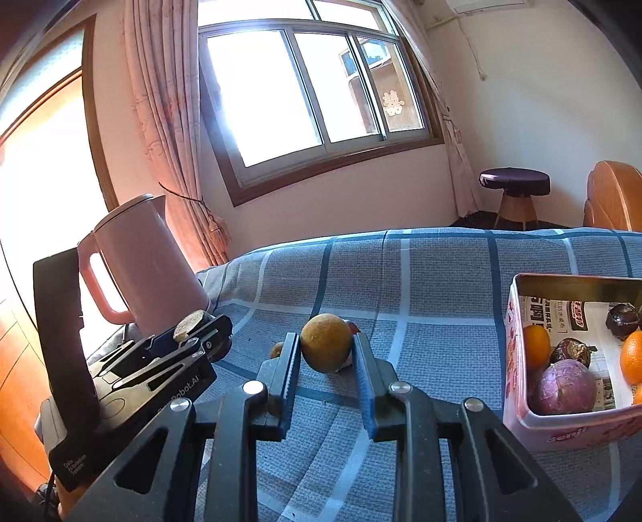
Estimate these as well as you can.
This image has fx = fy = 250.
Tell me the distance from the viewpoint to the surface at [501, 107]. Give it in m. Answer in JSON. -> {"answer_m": 1.340}
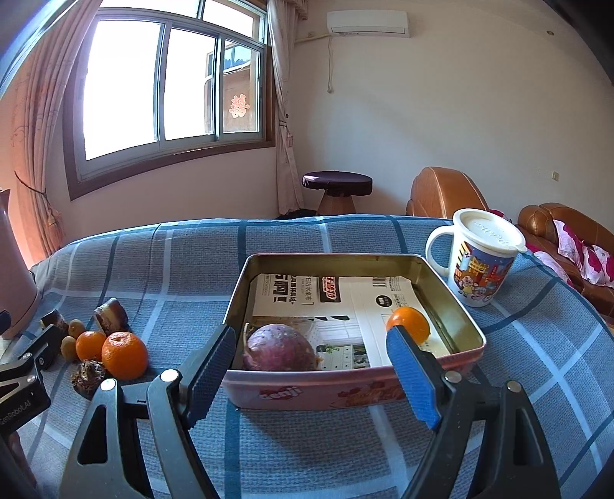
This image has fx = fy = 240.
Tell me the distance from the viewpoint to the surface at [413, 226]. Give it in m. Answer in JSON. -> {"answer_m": 0.317}
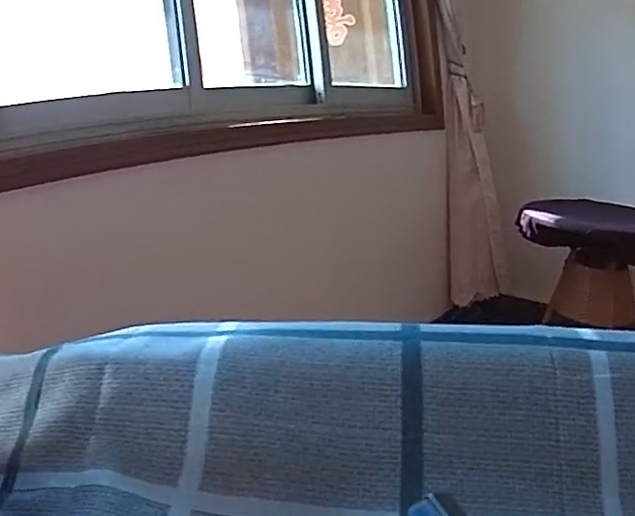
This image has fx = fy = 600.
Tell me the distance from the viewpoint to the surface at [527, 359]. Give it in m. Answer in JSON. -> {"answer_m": 0.293}
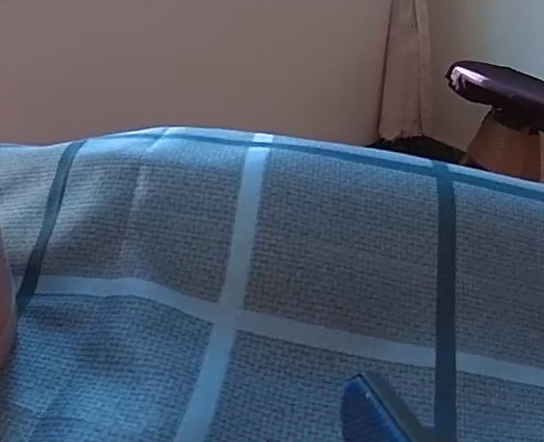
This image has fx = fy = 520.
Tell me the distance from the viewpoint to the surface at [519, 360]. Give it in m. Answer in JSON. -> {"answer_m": 0.230}
